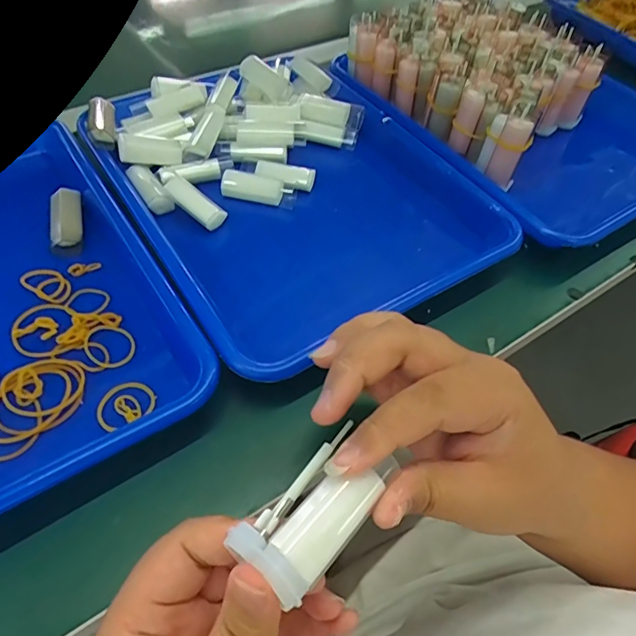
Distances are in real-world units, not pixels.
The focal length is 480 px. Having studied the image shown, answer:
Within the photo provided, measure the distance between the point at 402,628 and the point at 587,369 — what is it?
1568 mm

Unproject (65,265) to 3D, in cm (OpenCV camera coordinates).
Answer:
(-18.1, -3.8, 34.2)

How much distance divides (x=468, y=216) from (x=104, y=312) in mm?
284

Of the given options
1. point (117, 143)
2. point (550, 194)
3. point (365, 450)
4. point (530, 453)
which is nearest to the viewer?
point (365, 450)

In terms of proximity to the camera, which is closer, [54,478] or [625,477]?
[54,478]

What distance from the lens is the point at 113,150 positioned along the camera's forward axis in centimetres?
38.6

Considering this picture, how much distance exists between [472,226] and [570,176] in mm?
226

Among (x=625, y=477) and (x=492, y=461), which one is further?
(x=625, y=477)

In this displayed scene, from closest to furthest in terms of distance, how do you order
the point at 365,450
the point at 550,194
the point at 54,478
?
the point at 365,450 < the point at 54,478 < the point at 550,194

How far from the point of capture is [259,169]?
0.393 m

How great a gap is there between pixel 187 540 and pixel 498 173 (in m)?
0.369

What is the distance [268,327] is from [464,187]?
0.642 ft

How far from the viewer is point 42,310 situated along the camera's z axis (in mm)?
319

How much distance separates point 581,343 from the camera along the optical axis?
161.2 centimetres

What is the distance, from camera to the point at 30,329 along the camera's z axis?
30.8cm

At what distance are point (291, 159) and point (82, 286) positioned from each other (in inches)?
8.21

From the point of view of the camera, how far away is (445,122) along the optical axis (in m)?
0.419

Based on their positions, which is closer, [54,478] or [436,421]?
[436,421]

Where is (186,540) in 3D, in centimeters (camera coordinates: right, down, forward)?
(-5.4, 9.2, 19.6)

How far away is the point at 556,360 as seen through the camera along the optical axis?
5.460 feet

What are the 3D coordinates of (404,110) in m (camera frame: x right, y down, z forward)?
(0.083, -0.199, 0.458)

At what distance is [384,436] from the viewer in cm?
18.8

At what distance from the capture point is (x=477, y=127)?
0.399m
